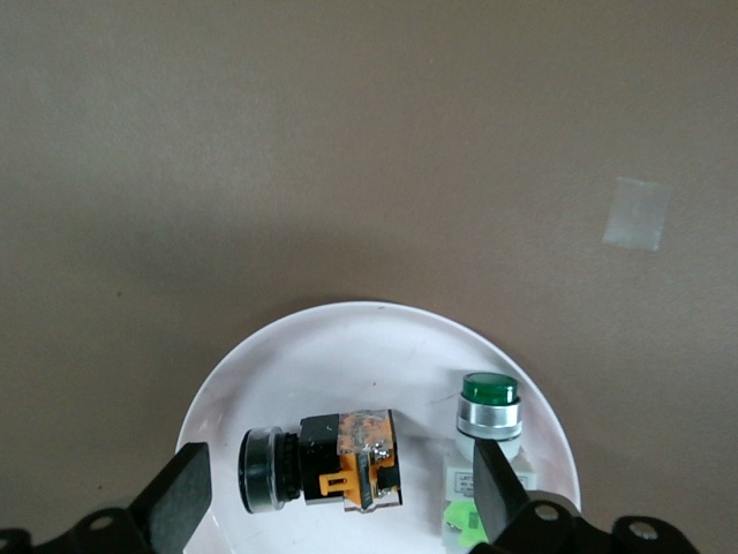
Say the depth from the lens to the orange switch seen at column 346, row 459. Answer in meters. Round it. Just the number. 0.19
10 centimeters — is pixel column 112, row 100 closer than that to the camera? no
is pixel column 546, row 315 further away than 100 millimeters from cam yes
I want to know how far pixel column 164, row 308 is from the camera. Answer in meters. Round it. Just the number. 0.23
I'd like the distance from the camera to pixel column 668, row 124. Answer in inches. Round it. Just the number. 8
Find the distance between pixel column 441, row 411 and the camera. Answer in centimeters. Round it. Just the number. 21
